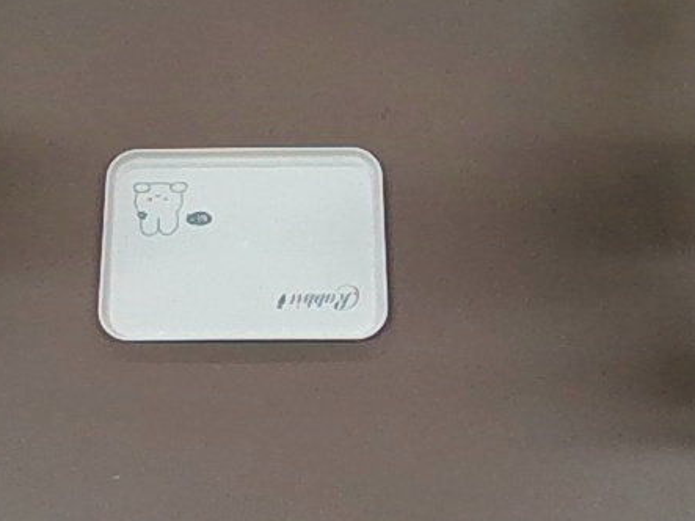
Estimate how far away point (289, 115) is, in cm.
118.4
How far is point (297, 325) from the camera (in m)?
1.090
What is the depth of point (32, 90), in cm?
120.5
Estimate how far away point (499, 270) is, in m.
1.109
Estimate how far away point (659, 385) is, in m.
1.063
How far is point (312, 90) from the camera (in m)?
1.193
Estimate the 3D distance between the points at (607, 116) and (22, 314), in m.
0.687
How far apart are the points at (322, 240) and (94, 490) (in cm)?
35.4
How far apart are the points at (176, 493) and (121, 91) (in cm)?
46.0
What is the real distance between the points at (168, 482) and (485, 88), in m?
0.566
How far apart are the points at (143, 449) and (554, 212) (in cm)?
51.1
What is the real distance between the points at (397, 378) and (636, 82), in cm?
44.7
